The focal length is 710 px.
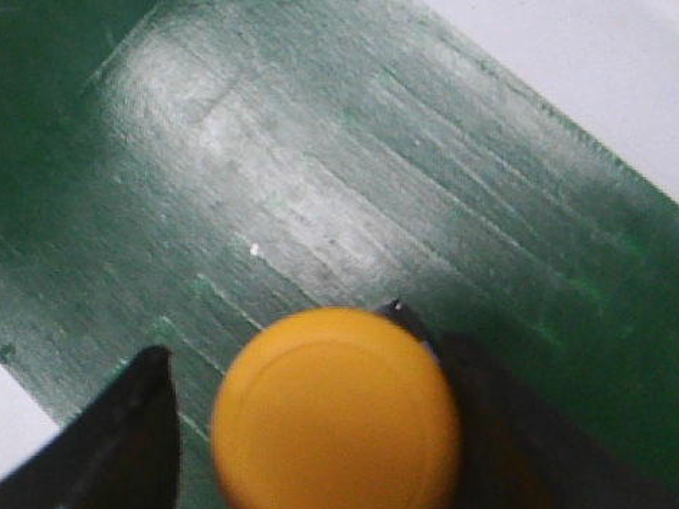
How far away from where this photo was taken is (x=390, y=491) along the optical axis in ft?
0.358

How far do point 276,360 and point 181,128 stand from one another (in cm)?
9.6

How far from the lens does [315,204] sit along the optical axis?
7.28 inches

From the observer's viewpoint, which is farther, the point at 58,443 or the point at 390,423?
the point at 390,423

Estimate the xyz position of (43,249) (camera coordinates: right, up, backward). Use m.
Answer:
(-0.080, 0.001, -0.189)

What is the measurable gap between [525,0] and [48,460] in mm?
234

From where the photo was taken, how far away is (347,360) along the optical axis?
0.113 metres

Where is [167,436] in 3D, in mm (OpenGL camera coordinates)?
(-25, -27, -106)

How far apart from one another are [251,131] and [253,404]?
9.4 cm

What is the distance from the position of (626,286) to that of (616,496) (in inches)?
4.45

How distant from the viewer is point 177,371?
18.4 cm

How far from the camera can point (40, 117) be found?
19.2 centimetres

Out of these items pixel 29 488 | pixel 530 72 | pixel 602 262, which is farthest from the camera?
pixel 530 72

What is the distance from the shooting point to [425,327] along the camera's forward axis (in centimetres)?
17.9

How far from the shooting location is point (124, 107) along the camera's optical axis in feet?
0.626

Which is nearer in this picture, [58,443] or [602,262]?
[58,443]

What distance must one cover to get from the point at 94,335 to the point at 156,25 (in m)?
0.087

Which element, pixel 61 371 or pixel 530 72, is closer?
pixel 61 371

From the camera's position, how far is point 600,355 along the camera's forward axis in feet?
0.579

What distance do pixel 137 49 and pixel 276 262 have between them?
7.2cm

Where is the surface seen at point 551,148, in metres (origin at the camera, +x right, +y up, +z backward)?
(0.053, 0.027, -0.181)

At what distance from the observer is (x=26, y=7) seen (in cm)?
19.5

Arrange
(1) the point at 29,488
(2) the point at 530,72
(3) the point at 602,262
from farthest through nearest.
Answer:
(2) the point at 530,72 > (3) the point at 602,262 > (1) the point at 29,488
